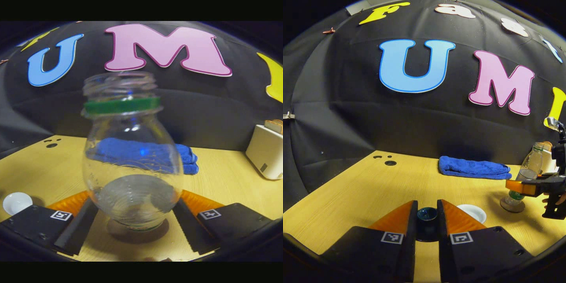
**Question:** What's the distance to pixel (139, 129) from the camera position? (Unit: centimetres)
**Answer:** Pixel (139, 129) is at a depth of 6.7 cm.

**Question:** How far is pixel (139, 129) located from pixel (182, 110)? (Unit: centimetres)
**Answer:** As the crow flies, pixel (139, 129) to pixel (182, 110) is 32.6 cm.

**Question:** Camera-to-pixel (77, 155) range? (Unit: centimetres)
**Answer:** The range from the camera to pixel (77, 155) is 36.5 cm.

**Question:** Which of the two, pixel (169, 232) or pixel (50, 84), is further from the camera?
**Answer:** In this photo, of pixel (169, 232) and pixel (50, 84), the more distant one is pixel (50, 84).

